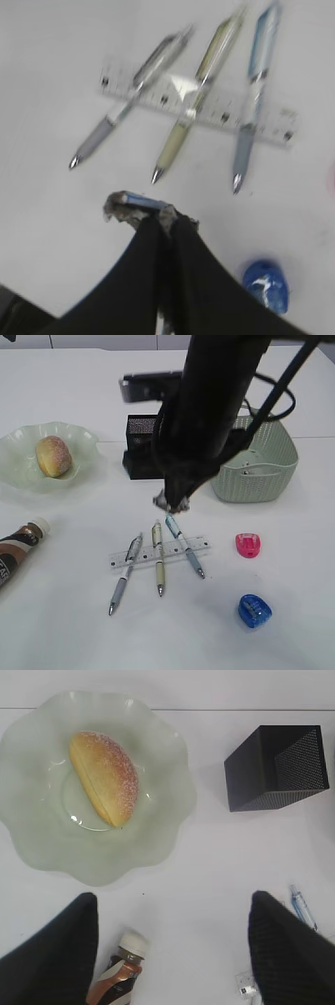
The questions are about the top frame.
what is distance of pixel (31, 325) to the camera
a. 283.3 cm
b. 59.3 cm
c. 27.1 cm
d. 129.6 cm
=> b.
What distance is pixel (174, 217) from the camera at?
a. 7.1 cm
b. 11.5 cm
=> b.
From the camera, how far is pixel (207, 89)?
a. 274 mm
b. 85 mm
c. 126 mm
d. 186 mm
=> a.
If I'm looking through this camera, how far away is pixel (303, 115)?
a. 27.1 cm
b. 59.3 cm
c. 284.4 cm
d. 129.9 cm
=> a.
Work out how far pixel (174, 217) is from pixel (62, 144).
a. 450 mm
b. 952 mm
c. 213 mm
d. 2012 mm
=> c.
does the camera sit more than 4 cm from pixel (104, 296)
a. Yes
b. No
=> a.
